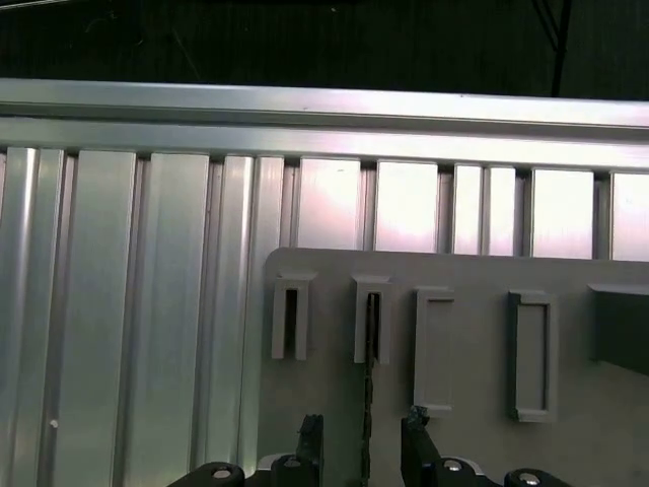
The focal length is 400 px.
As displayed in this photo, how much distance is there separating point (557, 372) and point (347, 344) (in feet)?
0.341

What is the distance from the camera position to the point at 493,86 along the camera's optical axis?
39.56 inches

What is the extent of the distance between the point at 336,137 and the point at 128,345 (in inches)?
5.98

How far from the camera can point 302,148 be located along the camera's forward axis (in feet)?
0.685

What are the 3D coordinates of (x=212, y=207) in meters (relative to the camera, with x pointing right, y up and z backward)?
(-0.057, 0.022, -0.209)

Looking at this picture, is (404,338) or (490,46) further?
(490,46)

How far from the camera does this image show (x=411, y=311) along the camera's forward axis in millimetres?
197

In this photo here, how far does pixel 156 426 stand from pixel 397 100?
0.208 meters

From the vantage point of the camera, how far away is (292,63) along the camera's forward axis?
3.366ft

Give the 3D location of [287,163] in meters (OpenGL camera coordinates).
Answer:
(-0.019, 0.045, -0.212)

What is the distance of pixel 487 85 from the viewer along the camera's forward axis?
39.59 inches

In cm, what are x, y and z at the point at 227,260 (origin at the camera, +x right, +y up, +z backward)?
(-4.9, -0.6, -20.7)

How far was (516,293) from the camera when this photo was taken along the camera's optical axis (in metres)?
0.191

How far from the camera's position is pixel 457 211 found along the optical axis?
0.678ft

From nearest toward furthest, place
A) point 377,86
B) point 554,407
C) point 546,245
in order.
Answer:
point 554,407 → point 546,245 → point 377,86

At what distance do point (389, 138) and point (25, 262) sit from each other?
20.0 cm

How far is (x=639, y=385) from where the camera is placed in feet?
0.642

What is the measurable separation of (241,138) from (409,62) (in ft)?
3.103

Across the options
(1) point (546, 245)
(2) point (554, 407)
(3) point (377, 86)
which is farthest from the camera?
(3) point (377, 86)

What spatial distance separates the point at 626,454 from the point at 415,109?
0.656ft

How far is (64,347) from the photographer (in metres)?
0.206

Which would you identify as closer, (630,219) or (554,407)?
(554,407)

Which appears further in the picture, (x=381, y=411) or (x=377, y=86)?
(x=377, y=86)
